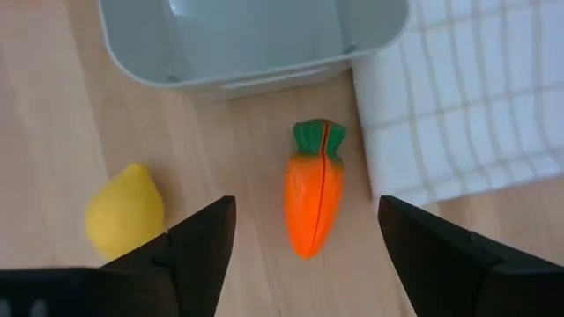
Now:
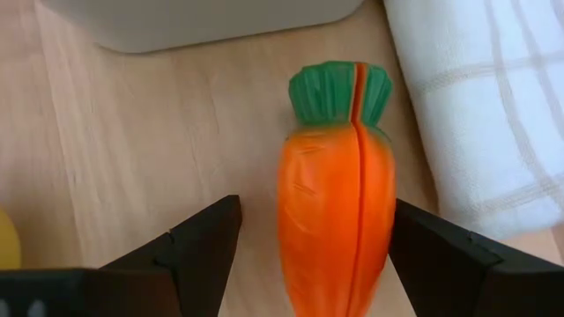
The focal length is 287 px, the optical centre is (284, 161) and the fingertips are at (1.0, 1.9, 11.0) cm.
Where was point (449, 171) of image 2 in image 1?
[376, 174]
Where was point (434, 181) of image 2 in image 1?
[369, 179]
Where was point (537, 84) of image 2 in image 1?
[435, 124]
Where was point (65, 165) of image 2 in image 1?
[176, 164]
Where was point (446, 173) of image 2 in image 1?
[374, 176]
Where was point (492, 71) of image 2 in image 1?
[406, 121]
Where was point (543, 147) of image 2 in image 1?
[430, 163]
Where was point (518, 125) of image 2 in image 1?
[418, 150]
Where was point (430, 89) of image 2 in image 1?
[370, 131]
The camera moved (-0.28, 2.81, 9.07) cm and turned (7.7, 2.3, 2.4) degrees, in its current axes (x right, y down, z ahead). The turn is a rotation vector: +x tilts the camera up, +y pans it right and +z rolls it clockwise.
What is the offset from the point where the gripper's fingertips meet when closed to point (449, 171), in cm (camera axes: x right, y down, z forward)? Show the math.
In image 1: (376, 174)
Lens distortion: small
Corrected for the turn = (376, 174) rotated by (-7.7, -2.3, -2.4) degrees = (366, 209)
Shift in x = 366 - 449 = -83 px
Pixels from centre = 366 - 284 = 82 px
Depth = (focal length * move right - pixels from centre * move ahead) / shift = (287 * (-0.28) - 82 * 9.07) / (-83) = (-80.36 - 743.74) / (-83) = -824.1 / (-83) = 9.9 cm
Right of the camera = (x - centre x) * depth / focal length = (449 - 284) * 9.9 / 287 = 5.7 cm
Down from the camera = (y - centre y) * depth / focal length = (171 - 161) * 9.9 / 287 = 0.3 cm
Offset = (right, down, depth) - fingertips = (5.7, 0.3, 9.9) - (1.0, 1.9, 11.0) = (4.7, -1.6, -1.1) cm
Would closing now pinch that exact spot? maybe
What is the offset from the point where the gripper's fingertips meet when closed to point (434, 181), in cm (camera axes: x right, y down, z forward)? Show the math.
In image 1: (369, 179)
Lens distortion: small
Corrected for the turn = (369, 179) rotated by (-7.7, -2.3, -2.4) degrees = (359, 214)
Shift in x = 359 - 434 = -75 px
Pixels from centre = 359 - 284 = 75 px
Depth = (focal length * move right - pixels from centre * move ahead) / shift = (287 * (-0.28) - 75 * 9.07) / (-75) = (-80.36 - 680.25) / (-75) = -760.61 / (-75) = 10.1 cm
Right of the camera = (x - centre x) * depth / focal length = (434 - 284) * 10.1 / 287 = 5.3 cm
Down from the camera = (y - centre y) * depth / focal length = (181 - 161) * 10.1 / 287 = 0.7 cm
Offset = (right, down, depth) - fingertips = (5.3, 0.7, 10.1) - (1.0, 1.9, 11.0) = (4.3, -1.2, -0.9) cm
Would closing now pinch that exact spot? maybe
